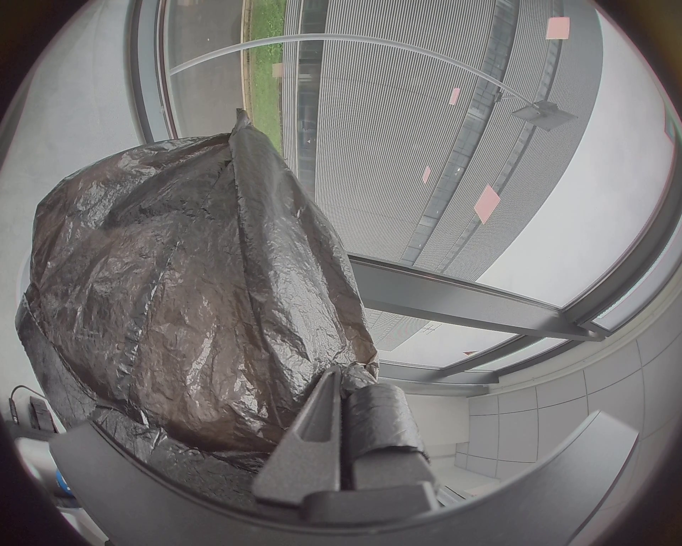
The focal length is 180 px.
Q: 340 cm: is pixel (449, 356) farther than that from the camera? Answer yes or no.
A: no
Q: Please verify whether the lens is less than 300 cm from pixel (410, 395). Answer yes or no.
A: yes
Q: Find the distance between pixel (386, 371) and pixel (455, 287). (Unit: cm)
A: 144.0
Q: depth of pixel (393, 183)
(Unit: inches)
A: 18.7
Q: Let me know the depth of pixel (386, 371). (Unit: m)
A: 1.739
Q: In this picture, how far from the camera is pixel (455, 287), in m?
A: 0.662
